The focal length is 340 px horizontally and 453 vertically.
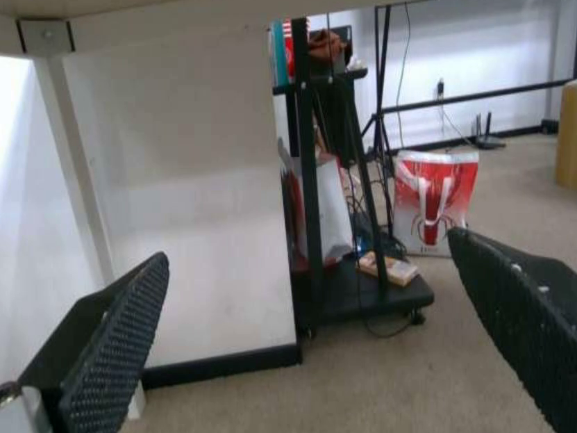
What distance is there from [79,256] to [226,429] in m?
0.493

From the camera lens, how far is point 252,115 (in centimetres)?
79.7

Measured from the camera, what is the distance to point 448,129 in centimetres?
298.6

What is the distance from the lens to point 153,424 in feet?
2.710

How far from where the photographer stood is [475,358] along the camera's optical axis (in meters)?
0.886

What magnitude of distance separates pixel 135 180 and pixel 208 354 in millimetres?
400

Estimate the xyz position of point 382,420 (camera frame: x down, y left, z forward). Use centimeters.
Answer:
(34.5, -21.4, 75.8)

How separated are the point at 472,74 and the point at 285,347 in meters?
2.803

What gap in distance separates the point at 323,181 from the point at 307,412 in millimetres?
518

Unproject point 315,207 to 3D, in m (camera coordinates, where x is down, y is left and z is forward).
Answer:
(-0.018, -0.081, 0.988)

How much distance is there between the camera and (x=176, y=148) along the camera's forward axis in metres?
0.798

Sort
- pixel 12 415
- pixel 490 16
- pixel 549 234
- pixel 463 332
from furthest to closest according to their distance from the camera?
pixel 490 16
pixel 549 234
pixel 463 332
pixel 12 415

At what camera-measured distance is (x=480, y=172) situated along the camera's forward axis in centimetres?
226.8

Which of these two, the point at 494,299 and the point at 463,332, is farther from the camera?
the point at 463,332

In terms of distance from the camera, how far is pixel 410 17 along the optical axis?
9.135ft

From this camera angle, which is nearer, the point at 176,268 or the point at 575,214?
the point at 176,268

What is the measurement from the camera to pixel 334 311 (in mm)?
1001

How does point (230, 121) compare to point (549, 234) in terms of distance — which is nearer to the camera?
point (230, 121)

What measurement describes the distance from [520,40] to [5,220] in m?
3.554

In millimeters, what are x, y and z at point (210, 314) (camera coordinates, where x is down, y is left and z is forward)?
(198, 208, 901)

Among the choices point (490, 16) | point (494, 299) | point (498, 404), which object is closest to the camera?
point (494, 299)

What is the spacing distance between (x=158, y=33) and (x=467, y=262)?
658 mm

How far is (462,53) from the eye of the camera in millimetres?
2878
